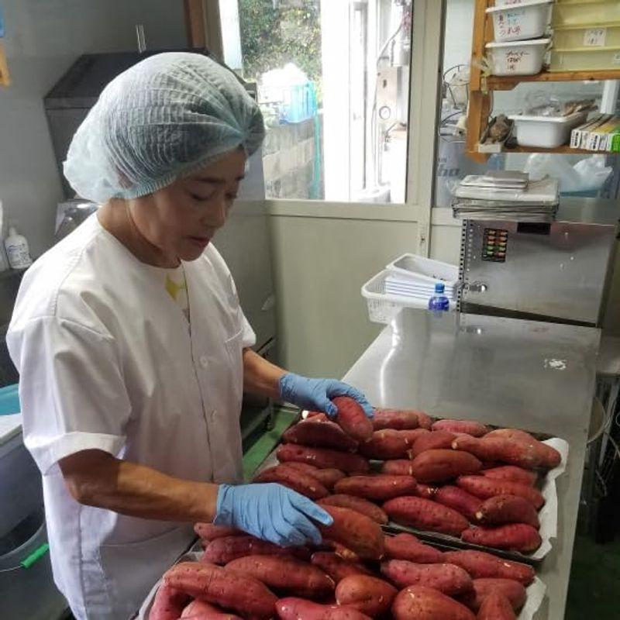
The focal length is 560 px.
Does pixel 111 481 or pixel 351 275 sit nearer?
pixel 111 481

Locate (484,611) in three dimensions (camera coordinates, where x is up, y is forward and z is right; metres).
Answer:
(-0.42, 0.78, 0.24)

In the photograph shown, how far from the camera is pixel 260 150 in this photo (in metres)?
2.68

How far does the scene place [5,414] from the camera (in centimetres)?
166

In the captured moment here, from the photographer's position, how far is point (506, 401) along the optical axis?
143cm

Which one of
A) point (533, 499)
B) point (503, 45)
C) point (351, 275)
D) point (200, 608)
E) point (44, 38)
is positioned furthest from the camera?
point (351, 275)

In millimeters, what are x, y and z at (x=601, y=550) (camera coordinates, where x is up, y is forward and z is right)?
(-893, 2074, 1080)

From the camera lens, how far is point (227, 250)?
2.45 meters

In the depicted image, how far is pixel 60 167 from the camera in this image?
88.0 inches

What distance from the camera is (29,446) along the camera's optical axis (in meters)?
0.87

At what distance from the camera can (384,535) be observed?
92cm

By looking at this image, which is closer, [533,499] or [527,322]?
[533,499]

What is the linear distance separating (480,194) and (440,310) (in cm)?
43

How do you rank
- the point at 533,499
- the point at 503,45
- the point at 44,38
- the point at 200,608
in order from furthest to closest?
the point at 44,38
the point at 503,45
the point at 533,499
the point at 200,608

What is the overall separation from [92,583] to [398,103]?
2.14m

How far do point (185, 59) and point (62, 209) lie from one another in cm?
151

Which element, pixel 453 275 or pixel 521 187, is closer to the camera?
pixel 521 187

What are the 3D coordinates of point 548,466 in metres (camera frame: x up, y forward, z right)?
(-0.31, 1.09, 0.47)

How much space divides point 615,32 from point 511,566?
144 centimetres

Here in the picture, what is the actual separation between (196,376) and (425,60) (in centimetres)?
177

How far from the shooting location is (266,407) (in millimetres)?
2916

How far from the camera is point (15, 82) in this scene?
6.61 ft

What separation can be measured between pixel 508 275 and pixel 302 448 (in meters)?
1.10
